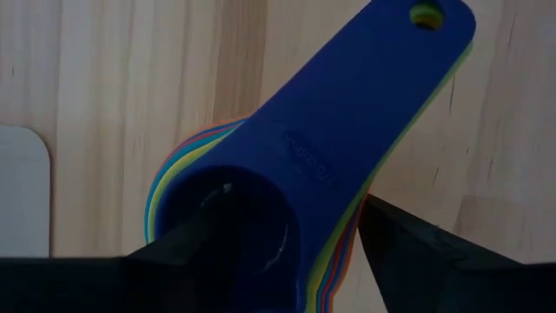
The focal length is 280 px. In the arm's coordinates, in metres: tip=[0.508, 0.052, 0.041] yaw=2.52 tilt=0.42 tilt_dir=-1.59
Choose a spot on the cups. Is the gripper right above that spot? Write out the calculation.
Cups: pixel (339, 156)
Going straight down, the gripper lands at: (305, 208)
Error right in the picture ≈ 0.014 m
Error up in the picture ≈ 0.020 m
Picture right, in the arm's axes = (cos(yaw), sin(yaw)) = (cos(2.52), sin(2.52)) = (-0.813, 0.582)
Picture up, in the arm's axes = (-sin(yaw), cos(yaw)) = (-0.582, -0.813)
Move = error right × picture right + error up × picture up = 0.014 × (-0.813, 0.582) + 0.020 × (-0.582, -0.813) = (-0.023, -0.008) m
Target = tip + move = (0.508, 0.052) + (-0.023, -0.008) = (0.485, 0.044) m
Distance to move = √((-0.023)² + (-0.008)²) = 0.024 m
Lined up (within 0.02 m)? 0.024 ≥ 0.02, so no
